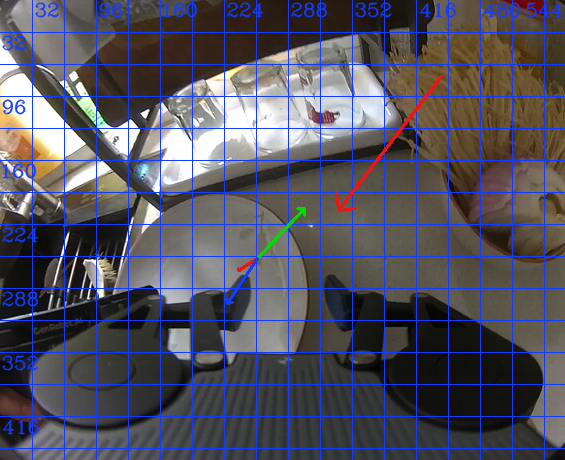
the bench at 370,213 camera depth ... 21.6 cm.
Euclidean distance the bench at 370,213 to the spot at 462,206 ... 8.8 cm.
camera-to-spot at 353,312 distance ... 8.9 cm.
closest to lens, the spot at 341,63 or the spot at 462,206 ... The spot at 462,206.
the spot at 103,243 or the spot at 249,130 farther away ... The spot at 103,243.
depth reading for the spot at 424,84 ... 13.0 cm.
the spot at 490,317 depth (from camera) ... 14.2 cm.
